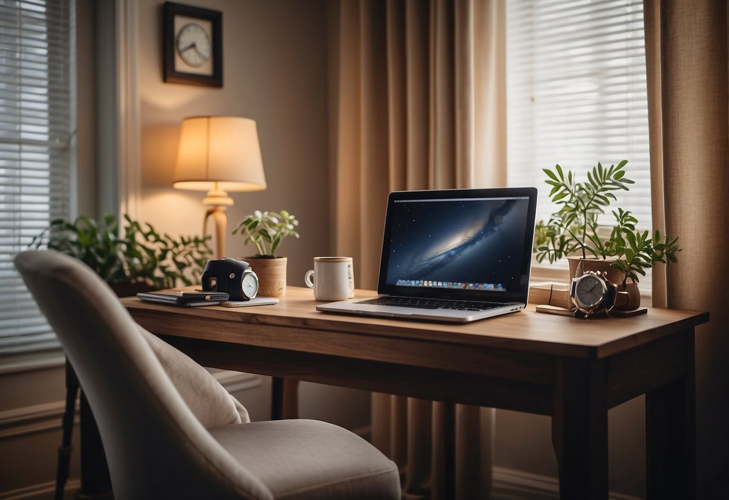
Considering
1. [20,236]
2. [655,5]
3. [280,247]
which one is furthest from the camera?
[280,247]

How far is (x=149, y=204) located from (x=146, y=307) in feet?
2.39

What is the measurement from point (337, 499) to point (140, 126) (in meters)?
1.61

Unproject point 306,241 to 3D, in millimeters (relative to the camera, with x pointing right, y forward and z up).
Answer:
(-250, 2918, 35)

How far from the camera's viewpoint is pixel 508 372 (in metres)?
1.28

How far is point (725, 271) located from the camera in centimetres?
178

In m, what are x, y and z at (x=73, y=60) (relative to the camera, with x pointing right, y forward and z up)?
(-1.03, 2.38, 0.67)

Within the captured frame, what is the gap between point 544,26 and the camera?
2.35m

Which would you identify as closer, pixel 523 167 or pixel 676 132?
pixel 676 132

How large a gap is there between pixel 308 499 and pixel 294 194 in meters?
1.82

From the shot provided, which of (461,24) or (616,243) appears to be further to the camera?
(461,24)

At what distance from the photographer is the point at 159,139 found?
242 centimetres

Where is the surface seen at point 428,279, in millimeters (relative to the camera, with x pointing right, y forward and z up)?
(166, 1738, -75)

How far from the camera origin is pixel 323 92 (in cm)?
300

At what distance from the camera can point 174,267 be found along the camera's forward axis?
2.48 m

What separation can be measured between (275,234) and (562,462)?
1107 mm

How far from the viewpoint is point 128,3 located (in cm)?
231

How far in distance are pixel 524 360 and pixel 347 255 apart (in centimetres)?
155

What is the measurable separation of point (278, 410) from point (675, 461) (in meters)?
1.29

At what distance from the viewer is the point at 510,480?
7.97 feet

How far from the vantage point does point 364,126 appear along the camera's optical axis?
8.59 feet

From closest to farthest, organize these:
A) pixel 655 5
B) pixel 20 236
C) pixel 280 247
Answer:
pixel 655 5, pixel 20 236, pixel 280 247
